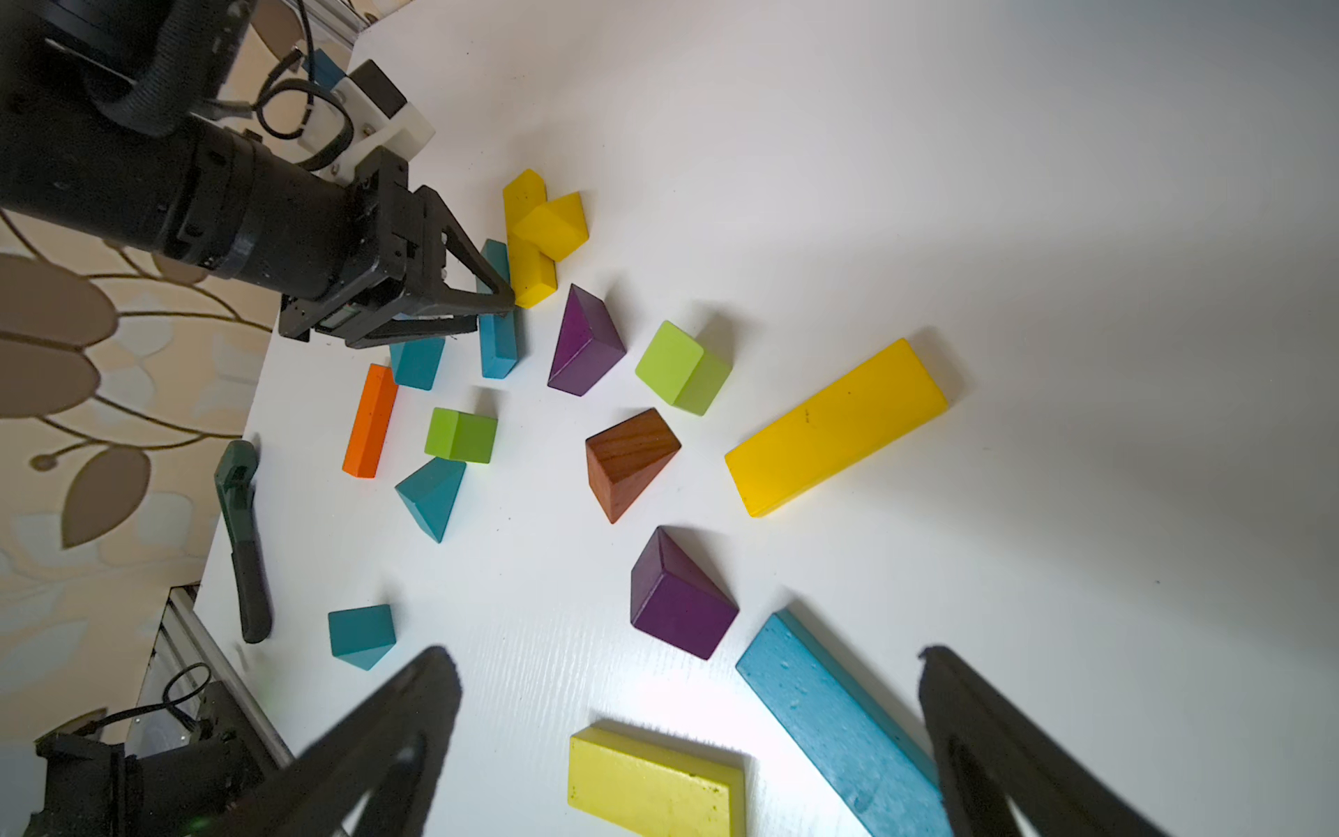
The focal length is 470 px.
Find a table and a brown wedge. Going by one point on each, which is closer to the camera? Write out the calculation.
Table: pixel (942, 181), depth ≈ 20.3 cm
Brown wedge: pixel (631, 464), depth ≈ 23.4 cm
Comparison: 20.3 < 23.4
Answer: table
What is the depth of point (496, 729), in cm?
27.6
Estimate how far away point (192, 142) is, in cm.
19.8
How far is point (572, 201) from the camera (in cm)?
31.1
